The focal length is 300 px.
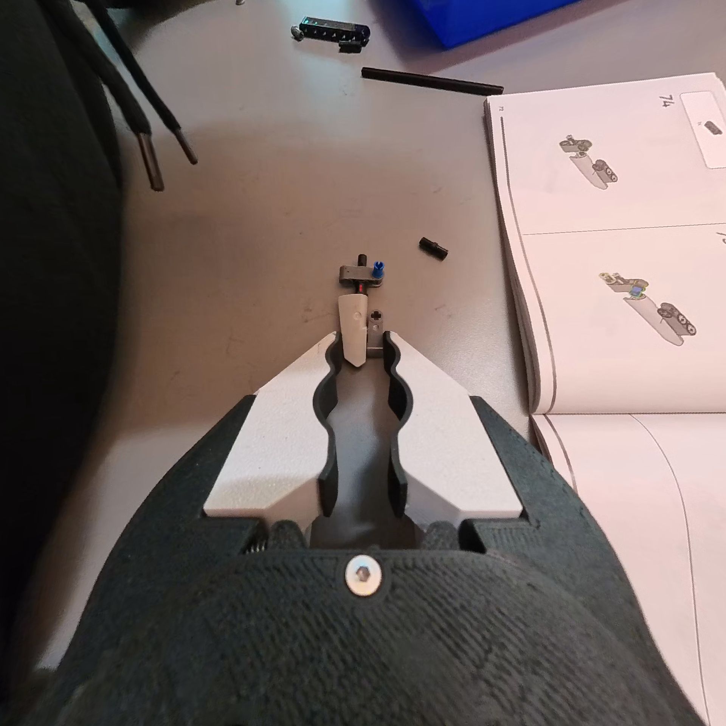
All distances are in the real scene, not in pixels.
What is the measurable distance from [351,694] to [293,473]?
1.51 inches

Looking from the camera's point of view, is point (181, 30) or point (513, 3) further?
point (181, 30)

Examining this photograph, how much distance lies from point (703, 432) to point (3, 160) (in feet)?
0.970

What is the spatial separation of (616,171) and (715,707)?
0.229m

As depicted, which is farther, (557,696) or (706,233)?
(706,233)

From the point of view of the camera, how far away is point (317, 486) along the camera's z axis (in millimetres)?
70

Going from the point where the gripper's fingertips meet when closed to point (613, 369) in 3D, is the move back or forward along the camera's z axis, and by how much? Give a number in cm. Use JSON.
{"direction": "back", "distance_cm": 2.7}

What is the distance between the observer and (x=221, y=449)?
0.249 ft

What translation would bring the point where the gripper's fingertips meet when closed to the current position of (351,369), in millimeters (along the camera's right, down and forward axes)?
(-6, 18, 2)

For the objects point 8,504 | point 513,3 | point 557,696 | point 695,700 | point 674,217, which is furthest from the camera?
point 513,3

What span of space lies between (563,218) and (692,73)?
0.131m

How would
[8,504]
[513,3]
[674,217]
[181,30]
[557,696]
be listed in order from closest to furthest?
[557,696], [8,504], [674,217], [513,3], [181,30]

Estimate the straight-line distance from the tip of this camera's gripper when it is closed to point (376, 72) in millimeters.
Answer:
190

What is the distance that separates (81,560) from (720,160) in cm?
37.6

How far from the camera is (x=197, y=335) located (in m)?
0.170

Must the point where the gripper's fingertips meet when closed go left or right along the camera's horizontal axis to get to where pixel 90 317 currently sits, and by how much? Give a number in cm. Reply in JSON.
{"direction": "left", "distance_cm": 13.7}

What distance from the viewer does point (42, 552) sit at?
14.6 cm

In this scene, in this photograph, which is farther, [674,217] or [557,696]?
[674,217]

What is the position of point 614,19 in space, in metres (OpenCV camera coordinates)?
(0.163, -0.223, 0.198)

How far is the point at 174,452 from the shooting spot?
153mm

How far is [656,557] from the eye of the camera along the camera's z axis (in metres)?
0.109

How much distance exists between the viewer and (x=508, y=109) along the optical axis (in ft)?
0.606

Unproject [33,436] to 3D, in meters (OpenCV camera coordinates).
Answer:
(-0.143, 0.032, 0.132)

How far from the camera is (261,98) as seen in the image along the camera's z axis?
218 mm

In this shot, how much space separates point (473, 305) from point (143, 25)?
1.216ft

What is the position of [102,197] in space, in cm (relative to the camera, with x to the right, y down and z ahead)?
(-14.5, -9.2, 17.0)

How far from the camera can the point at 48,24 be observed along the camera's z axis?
0.482 feet
